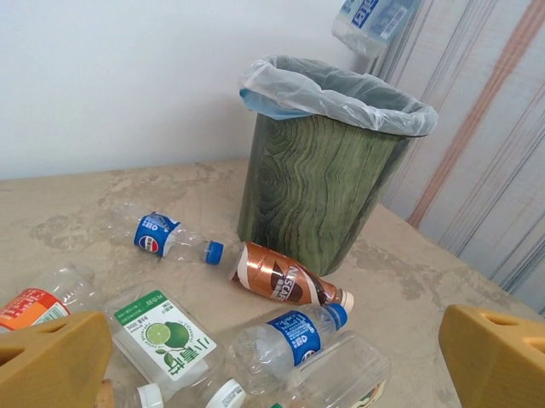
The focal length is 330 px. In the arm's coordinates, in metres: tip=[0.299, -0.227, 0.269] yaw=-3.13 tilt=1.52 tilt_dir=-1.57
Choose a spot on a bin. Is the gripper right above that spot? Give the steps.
Bin: pixel (317, 183)
Spot straight below the gripper: below the picture
Gap right in the picture ≈ 0.078 m
Gap up in the picture ≈ 0.298 m
Picture right, in the arm's axes = (cos(yaw), sin(yaw)) = (cos(-3.13), sin(-3.13)) = (-1.000, -0.012)
Picture up, in the arm's axes = (-sin(yaw), cos(yaw)) = (0.012, -1.000)
Move = gap right × picture right + gap up × picture up = 0.078 × (-1.000, -0.012) + 0.298 × (0.012, -1.000) = (-0.074, -0.299) m
Goal = tip + move = (0.299, -0.227) + (-0.074, -0.299) = (0.225, -0.526) m
Distance to move = √((-0.074)² + (-0.299)²) = 0.308 m
Lined up (within 0.02 m)? 0.308 ≥ 0.02, so no
